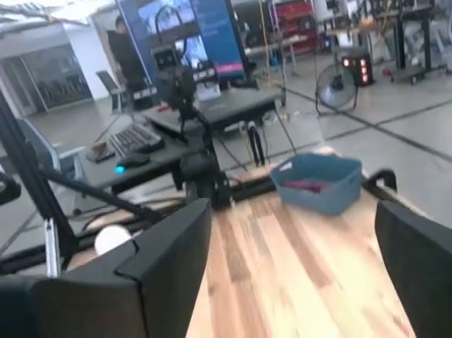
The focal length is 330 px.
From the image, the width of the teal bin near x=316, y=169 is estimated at 216 mm.
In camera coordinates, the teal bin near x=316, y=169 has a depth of 861 mm.
